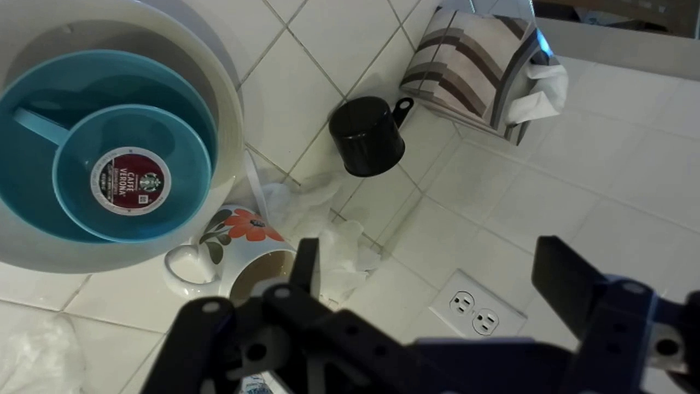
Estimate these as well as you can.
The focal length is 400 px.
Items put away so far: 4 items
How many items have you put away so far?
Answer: I have put away 4 items so far.
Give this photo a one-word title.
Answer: Countertop
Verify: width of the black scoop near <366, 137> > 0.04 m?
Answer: yes
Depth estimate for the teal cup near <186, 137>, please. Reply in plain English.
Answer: Depth: 0.316 m.
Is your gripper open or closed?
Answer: My gripper is open.
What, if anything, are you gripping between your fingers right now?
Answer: Nothing
